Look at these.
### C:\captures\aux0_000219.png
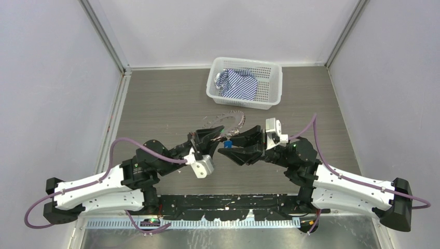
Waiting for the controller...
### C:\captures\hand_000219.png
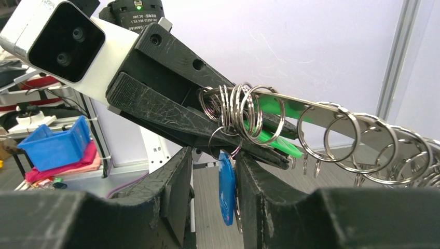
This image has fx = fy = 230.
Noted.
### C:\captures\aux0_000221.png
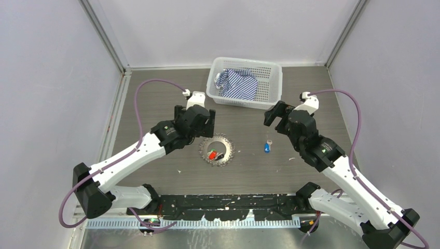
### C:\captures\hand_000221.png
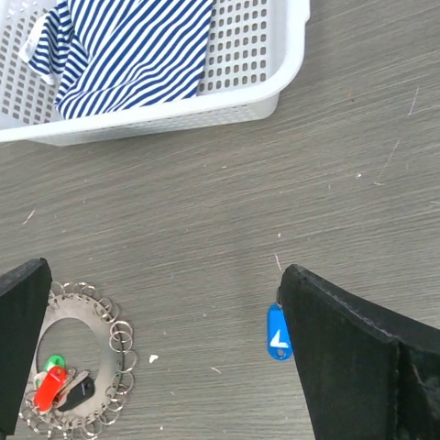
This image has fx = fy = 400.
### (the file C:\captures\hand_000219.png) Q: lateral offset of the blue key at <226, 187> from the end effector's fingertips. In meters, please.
0.008 to the right

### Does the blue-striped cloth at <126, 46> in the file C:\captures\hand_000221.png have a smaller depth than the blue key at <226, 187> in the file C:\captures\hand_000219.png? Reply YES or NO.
NO

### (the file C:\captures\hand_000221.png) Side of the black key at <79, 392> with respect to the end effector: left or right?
left

